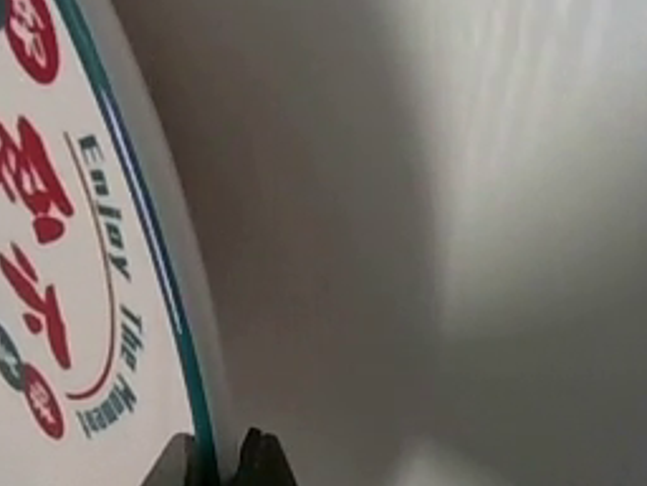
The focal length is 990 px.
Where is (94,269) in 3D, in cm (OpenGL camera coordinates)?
(-3.9, -0.5, -16.8)

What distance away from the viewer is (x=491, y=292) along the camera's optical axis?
132mm

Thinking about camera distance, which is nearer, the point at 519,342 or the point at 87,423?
the point at 519,342

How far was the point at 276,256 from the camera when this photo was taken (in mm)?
159

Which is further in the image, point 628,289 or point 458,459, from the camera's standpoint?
point 458,459

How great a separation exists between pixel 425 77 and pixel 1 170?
9.1 centimetres

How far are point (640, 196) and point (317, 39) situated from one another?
49mm

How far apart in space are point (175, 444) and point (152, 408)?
0.036 m

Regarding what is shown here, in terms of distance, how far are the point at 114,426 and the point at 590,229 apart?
104 millimetres

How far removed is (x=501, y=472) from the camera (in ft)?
0.467

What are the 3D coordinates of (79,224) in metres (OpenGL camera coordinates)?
(-0.041, 0.003, -0.166)

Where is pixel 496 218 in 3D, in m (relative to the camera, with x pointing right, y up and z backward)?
(0.022, 0.003, -0.127)

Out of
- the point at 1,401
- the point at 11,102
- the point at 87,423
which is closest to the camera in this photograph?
the point at 11,102

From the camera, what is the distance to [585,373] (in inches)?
4.95

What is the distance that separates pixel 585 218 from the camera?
118 mm

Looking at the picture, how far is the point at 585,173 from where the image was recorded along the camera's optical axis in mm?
116

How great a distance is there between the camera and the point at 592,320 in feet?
0.401

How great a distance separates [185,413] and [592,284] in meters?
0.071

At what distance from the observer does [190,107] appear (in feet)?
0.523

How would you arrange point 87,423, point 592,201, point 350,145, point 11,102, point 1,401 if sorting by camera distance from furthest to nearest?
point 1,401
point 87,423
point 11,102
point 350,145
point 592,201

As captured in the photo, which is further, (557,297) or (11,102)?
(11,102)

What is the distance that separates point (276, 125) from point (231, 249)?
27 mm

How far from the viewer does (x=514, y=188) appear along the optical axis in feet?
0.406
